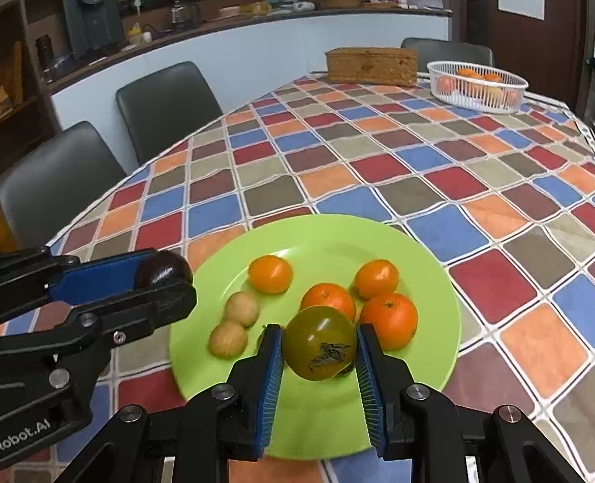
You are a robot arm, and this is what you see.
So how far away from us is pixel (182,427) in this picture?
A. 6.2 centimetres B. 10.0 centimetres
A
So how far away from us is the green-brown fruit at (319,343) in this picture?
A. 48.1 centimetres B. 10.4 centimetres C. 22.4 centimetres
B
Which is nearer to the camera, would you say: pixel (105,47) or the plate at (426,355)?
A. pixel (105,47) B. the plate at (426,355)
B
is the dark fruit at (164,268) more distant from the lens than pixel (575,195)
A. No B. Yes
A
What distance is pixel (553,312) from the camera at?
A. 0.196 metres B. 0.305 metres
A
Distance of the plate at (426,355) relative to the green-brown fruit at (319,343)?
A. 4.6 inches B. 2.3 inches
A
